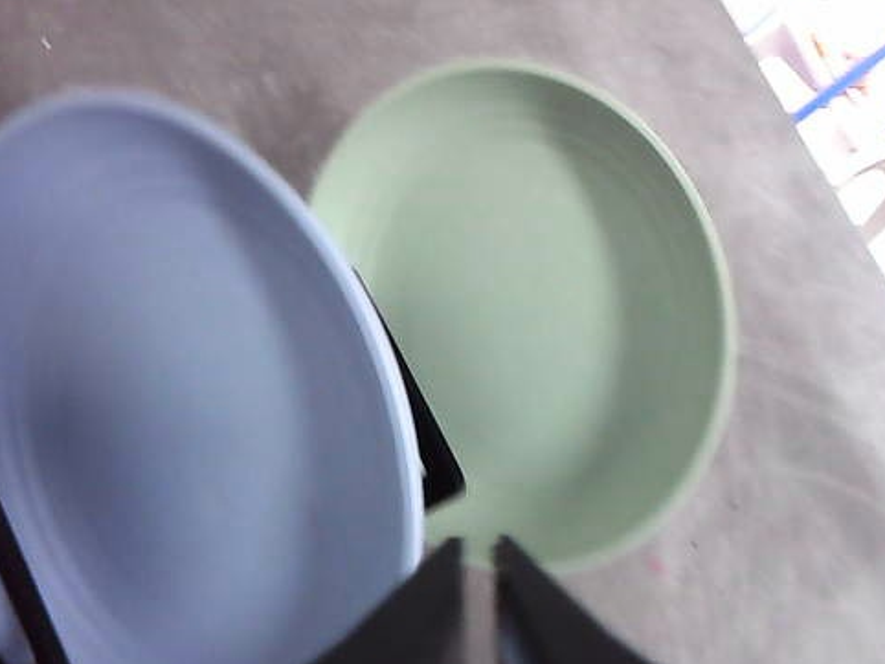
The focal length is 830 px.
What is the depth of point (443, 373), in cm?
36.6
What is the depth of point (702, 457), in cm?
29.2
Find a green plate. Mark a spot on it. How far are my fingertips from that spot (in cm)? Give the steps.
Where the fingertips would meet: pixel (484, 595), depth ≈ 12.3 cm
Green plate: pixel (531, 246), depth ≈ 34.6 cm
Ahead = object depth - fingertip depth = 34.6 - 12.3 = 22.3 cm
Right of the fingertips ≈ 2.1 cm
Down from the fingertips ≈ -9.2 cm
Straight-line distance = sqrt(ahead^2 + right^2 + down^2) = sqrt(22.3^2 + 2.1^2 + (-9.2)^2) = 24.2 cm
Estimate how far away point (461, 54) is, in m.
0.556
